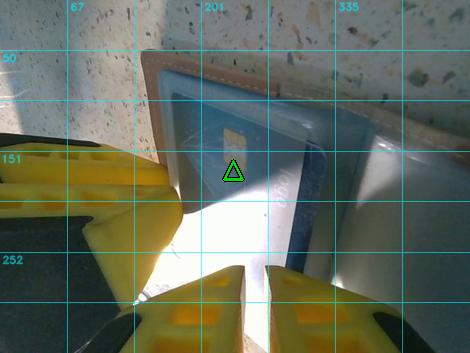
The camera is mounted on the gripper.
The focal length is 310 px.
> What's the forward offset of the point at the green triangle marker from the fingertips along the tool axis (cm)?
1.4
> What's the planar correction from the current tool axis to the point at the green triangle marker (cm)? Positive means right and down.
-0.6, -3.0
